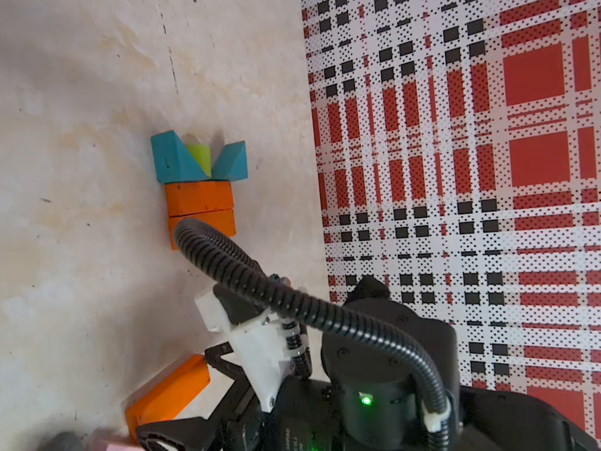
The segment joining pixel [464, 86] and the lime cylinder seen at [199, 157] has a length of 45.2cm.
Out of the lime cylinder seen at [199, 157] and pixel [509, 276], closest to the camera is the lime cylinder seen at [199, 157].
Between pixel [384, 439] and pixel [344, 379], the distance is 4.0cm.
The distance separating pixel [375, 199] and pixel [509, 276] is roughly 23.4cm.
The segment joining pixel [492, 96] and pixel [8, 185] has a length of 62.7cm.
